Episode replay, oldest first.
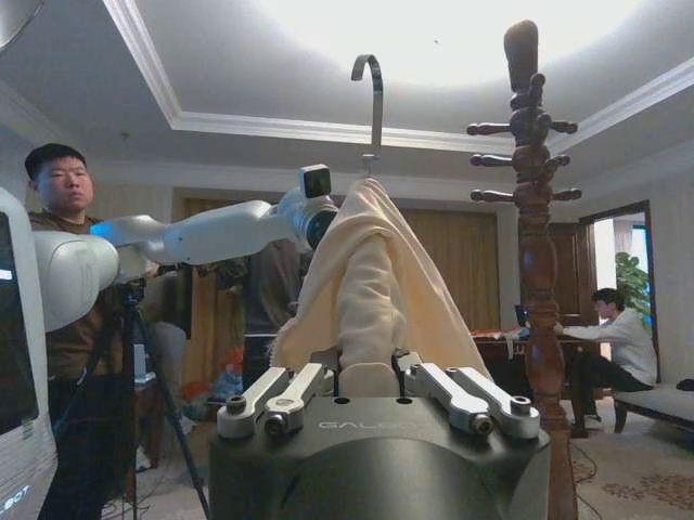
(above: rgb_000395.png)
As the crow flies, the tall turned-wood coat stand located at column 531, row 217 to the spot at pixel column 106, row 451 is 5.9 feet.
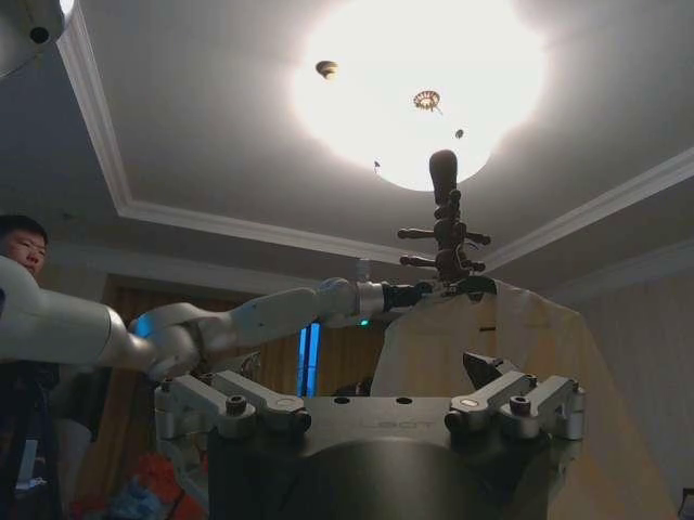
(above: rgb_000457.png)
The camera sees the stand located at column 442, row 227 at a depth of 3.8 feet.
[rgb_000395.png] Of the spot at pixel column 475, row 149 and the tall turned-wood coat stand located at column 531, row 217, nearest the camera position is the tall turned-wood coat stand located at column 531, row 217.
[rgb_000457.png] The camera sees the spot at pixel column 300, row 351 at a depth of 17.2 feet.
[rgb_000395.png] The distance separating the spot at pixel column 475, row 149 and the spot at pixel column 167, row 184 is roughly 10.1 feet.
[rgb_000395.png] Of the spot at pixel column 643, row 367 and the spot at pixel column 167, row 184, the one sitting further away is the spot at pixel column 167, row 184.
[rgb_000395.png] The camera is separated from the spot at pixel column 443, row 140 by 12.8 feet.
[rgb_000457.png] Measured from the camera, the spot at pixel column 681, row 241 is 11.3 feet away.
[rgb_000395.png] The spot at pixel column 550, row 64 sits 8.9 feet from the camera.
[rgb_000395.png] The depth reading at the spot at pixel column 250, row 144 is 12.6 feet.
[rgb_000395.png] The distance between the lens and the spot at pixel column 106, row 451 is 5.6 feet.
